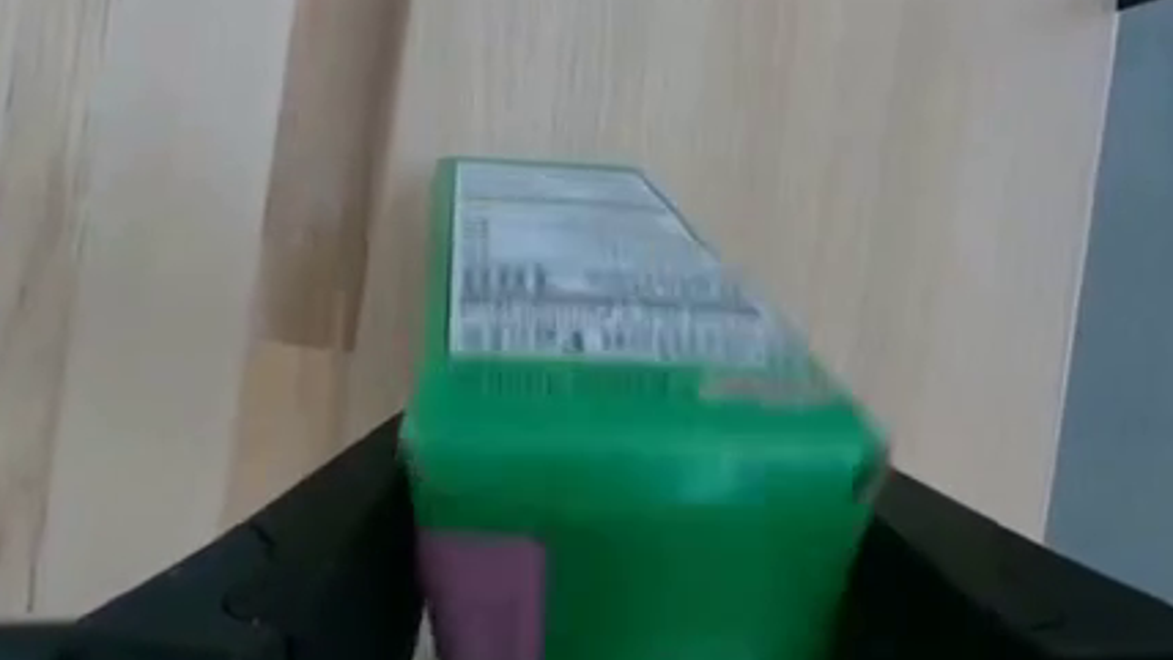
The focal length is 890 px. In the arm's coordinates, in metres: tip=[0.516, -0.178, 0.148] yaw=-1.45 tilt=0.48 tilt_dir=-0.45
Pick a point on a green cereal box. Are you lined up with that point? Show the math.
Green cereal box: pixel (626, 486)
Spot straight below the gripper: (597, 452)
Gap right in the image ~ -0.012 m (as if seen from straight overhead; perspective puts the point's pixel right of the landing spot)
Gap up in the image ~ 0.002 m
Image right, in the arm's axes = (cos(yaw), sin(yaw)) = (cos(-1.45), sin(-1.45)) = (0.121, -0.993)
Image up, in the arm's axes = (-sin(yaw), cos(yaw)) = (0.993, 0.121)
Move = gap right * image right + gap up * image up = -0.012 * (0.121, -0.993) + 0.002 * (0.993, 0.121) = (0.001, 0.012) m
New position = tip + move = (0.516, -0.178) + (0.001, 0.012) = (0.517, -0.166) m
Length of the move = sqrt(0.001**2 + 0.012**2) = 0.012 m
Lined up (within 0.02 m)? 0.012 < 0.02, so yes
